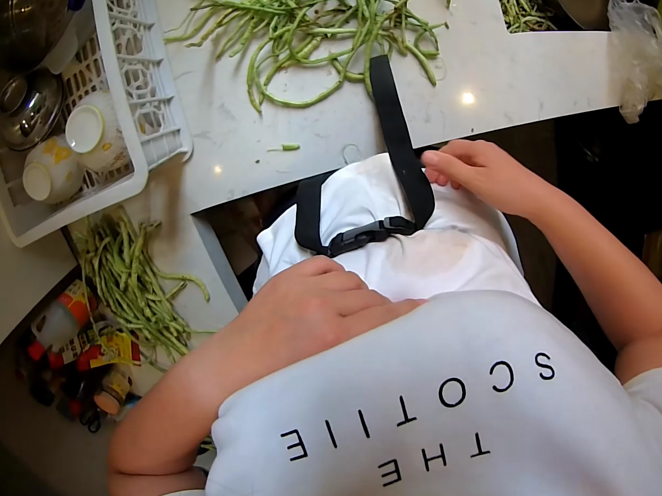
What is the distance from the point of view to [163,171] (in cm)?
47.4

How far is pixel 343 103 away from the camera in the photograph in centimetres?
43.4

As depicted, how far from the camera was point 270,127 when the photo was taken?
1.471ft

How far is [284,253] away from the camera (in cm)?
37.8

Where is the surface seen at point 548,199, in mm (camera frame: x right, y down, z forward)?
(209, -42, 270)

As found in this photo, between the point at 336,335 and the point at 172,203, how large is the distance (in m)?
0.422

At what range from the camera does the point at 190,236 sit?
1.728 ft

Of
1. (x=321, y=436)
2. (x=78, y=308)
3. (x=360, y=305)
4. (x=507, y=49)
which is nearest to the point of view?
(x=321, y=436)

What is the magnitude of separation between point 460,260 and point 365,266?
8.4cm

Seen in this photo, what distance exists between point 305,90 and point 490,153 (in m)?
0.265

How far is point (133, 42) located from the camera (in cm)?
35.1

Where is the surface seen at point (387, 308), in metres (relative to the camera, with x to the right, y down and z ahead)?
(0.037, 0.041, 0.219)

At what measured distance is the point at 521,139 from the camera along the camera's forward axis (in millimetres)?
1094

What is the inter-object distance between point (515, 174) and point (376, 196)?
15.0cm

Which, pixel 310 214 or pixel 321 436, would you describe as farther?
pixel 310 214

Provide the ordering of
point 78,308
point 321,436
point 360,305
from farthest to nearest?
point 78,308 → point 360,305 → point 321,436

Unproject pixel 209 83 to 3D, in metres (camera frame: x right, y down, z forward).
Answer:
(-0.179, -0.233, 0.416)

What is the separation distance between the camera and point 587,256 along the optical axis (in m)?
0.260

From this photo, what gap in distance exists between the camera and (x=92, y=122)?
12.27 inches

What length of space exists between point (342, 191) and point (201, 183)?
9.56 inches

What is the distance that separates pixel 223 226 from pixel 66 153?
1.941ft

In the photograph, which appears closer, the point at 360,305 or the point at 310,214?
the point at 360,305

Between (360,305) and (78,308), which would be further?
(78,308)
